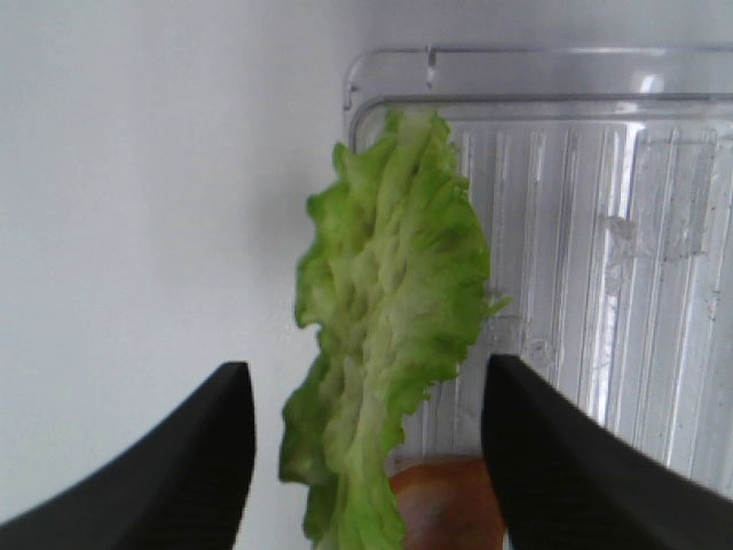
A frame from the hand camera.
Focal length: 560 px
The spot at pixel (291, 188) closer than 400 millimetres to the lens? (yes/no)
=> yes
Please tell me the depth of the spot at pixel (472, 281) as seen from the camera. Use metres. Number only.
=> 0.190
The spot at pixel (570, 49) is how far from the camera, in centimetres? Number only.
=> 17.8
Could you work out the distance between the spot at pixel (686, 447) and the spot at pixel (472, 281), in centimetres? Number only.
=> 10.6
